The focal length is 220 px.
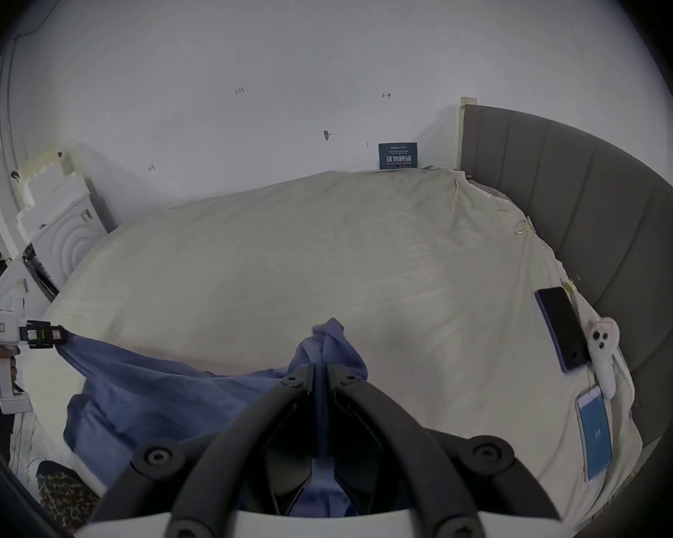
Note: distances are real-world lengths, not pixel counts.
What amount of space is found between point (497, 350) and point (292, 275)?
37.9cm

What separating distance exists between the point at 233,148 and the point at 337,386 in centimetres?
109.5

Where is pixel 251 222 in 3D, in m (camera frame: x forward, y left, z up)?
(0.632, 0.256, 0.139)

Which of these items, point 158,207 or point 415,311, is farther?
point 158,207

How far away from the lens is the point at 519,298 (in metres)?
0.307

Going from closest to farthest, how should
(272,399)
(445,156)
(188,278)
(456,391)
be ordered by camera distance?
(272,399) → (456,391) → (188,278) → (445,156)

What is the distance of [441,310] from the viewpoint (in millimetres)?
326

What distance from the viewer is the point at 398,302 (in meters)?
0.352

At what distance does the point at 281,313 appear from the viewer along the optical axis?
36.5 centimetres

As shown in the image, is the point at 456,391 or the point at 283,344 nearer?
the point at 456,391

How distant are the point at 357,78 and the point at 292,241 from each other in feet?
2.441

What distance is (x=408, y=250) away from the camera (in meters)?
0.440

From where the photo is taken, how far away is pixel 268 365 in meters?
0.297

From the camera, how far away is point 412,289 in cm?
36.6

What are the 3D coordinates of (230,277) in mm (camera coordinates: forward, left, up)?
(449, 229, -18)

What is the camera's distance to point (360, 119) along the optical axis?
800mm

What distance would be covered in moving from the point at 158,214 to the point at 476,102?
1.608m

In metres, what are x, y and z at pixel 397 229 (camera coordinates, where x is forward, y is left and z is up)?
(0.505, -0.144, 0.092)

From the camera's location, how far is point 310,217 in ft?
1.980

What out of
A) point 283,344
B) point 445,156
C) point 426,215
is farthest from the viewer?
point 445,156

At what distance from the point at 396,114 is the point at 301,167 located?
0.485 meters

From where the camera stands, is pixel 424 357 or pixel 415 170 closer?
pixel 424 357

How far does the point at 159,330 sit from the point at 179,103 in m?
1.037
